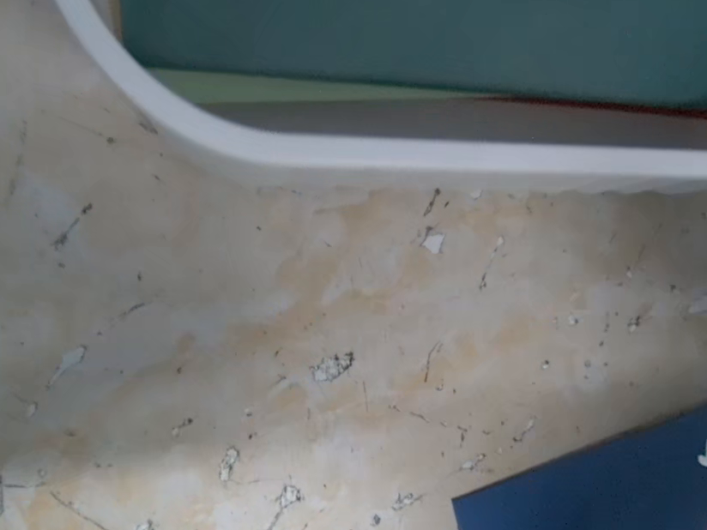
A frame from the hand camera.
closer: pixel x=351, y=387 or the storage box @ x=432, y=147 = the storage box @ x=432, y=147
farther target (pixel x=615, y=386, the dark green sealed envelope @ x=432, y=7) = pixel x=615, y=386
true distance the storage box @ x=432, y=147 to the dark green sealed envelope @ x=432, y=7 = 6.6 cm
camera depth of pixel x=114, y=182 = 17.8 cm
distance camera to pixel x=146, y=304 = 17.6 cm
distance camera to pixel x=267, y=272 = 18.6 cm
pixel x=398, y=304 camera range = 19.6 cm
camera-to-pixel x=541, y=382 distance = 20.5 cm
